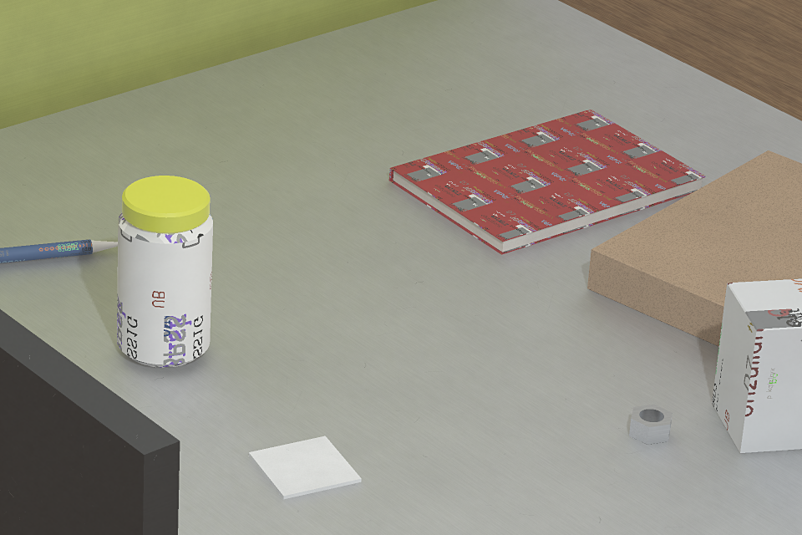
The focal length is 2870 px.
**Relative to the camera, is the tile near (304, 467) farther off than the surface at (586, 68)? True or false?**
false

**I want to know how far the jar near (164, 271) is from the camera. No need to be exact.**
I'd estimate 1.9 m.

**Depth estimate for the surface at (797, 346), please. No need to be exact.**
1.8 m, roughly.

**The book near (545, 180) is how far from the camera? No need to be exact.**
I'd estimate 2.2 m.

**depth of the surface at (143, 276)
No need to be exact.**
Maybe 1.9 m.

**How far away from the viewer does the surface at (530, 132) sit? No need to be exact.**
The surface at (530, 132) sits about 2.2 m away.

